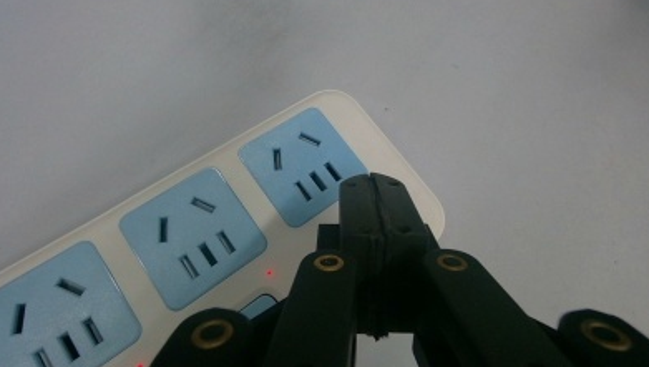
(1) For this image, is the spot at (307, 193) less than 0.053m away from the camera? Answer yes or no.
Solution: no
(2) For this image, is the spot at (39, 342) less than 0.15m away from the camera? Answer yes or no.
Solution: yes
(3) For this image, is the spot at (165, 160) less than 0.1m away from the camera? Answer yes or no.
Solution: no
(4) For this image, is the spot at (415, 110) less than 0.1m away from the camera? Answer yes or no.
Solution: no
(5) For this image, is the spot at (82, 133) less than 0.28m away from the camera? Answer yes or no.
Solution: yes
(6) For this image, is the spot at (321, 93) less than 0.2m away from the camera? Answer yes or no.
Solution: yes
(7) i need the depth for the spot at (42, 10)
Tell me briefly.
Solution: I'd estimate 0.169m.
(8) How far would I have to move to get from the spot at (39, 342) to the spot at (307, 193) in a straight line? Tell me briefly.
Solution: Around 0.085m.
